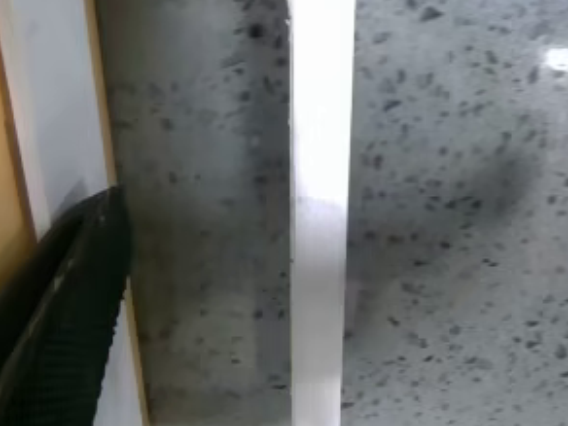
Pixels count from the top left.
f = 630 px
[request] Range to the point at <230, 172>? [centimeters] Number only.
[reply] 15.9
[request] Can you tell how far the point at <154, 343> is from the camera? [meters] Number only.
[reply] 0.183
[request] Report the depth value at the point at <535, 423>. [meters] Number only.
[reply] 0.183
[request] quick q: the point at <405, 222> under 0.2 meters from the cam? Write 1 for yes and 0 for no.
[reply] 1
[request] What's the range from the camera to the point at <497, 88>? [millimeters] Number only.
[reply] 144
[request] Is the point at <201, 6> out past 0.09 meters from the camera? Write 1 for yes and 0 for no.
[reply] 1
